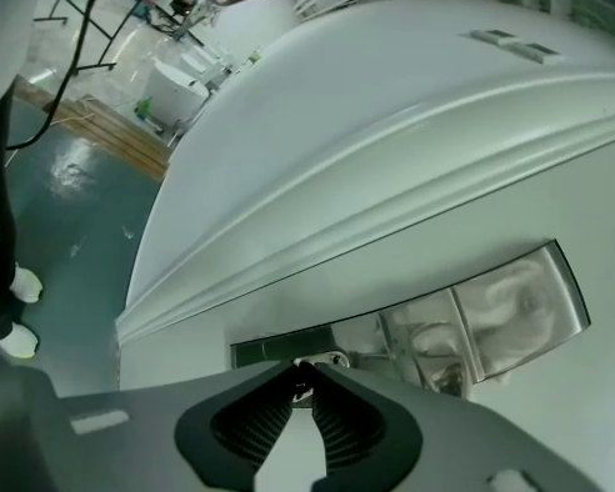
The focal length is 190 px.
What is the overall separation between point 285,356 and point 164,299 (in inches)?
13.09

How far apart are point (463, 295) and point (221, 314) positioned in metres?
0.264

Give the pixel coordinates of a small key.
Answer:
(304, 395)

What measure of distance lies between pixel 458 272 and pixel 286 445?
0.210 metres

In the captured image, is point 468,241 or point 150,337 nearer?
point 468,241

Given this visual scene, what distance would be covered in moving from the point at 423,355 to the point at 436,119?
0.683ft

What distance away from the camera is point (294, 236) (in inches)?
7.88

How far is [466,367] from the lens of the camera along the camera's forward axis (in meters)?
0.079

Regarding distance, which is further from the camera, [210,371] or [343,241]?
[210,371]

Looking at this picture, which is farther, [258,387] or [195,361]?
[195,361]

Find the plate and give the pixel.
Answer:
(489, 316)

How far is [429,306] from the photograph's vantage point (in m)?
0.109

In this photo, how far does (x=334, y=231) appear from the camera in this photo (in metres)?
0.179

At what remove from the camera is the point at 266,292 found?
8.00 inches

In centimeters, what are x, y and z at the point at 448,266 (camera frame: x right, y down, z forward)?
(10.2, 1.2, 11.8)

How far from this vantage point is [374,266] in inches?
5.91

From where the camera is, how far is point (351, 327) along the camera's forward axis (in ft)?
0.440

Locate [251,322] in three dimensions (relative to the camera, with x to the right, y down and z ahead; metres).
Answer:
(-0.064, 0.087, 0.197)

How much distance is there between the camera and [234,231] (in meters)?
0.248
